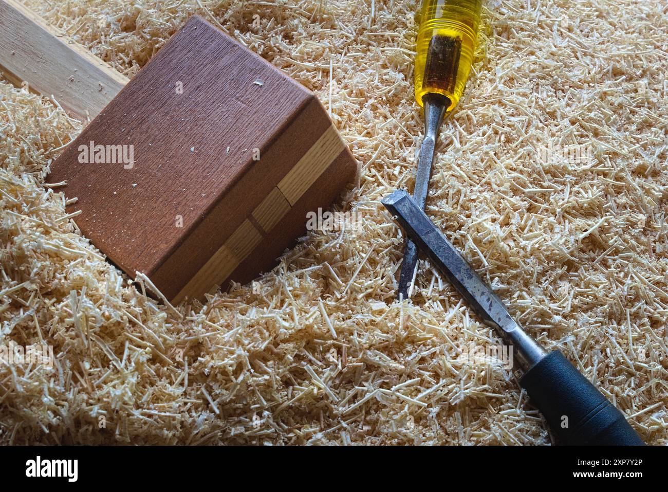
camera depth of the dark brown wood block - 51 cm
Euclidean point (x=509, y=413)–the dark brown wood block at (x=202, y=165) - 21 cm
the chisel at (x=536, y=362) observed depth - 48 cm
